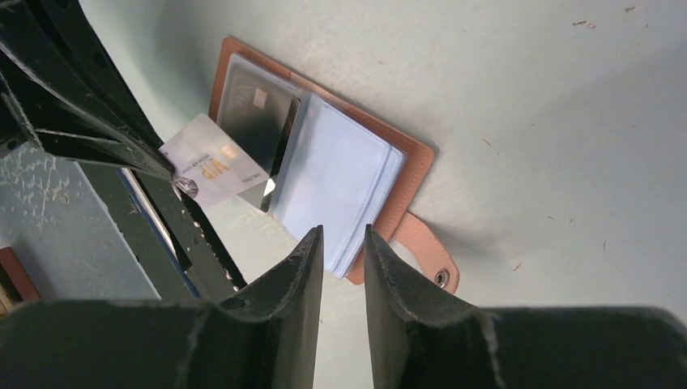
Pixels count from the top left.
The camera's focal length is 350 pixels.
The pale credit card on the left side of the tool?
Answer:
Yes
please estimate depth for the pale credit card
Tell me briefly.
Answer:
Close to 22.6 centimetres.
